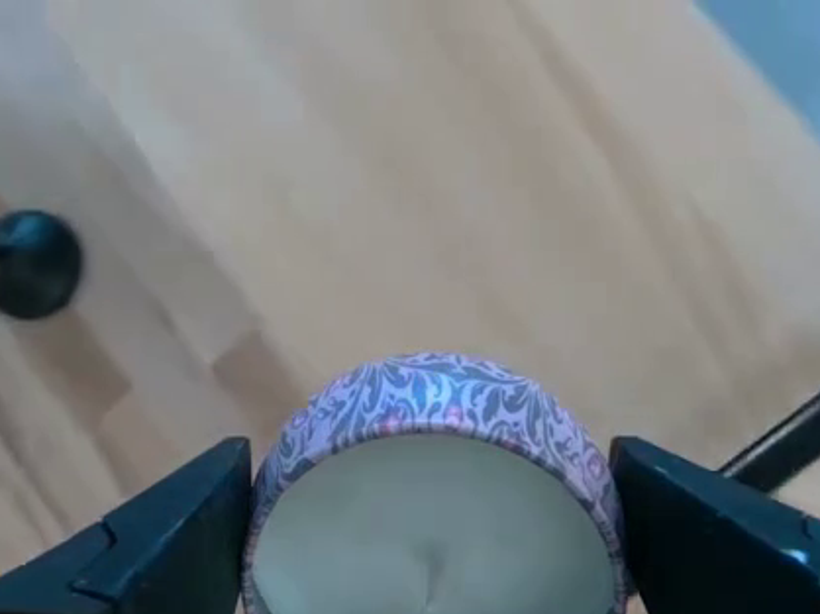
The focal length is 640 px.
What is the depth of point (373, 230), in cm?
23.3
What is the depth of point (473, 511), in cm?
9.3
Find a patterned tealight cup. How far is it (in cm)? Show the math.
Location: (438, 575)
Opposite edges: (250, 529), (620, 529)
Size in pixels = 620 − 250 = 370 px
Actual size ≈ 5.3 cm
Depth = focal length × actual size ÷ size in pixels = 640 × 5.3 ÷ 370 = 9.2 cm
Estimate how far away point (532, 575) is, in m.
0.095
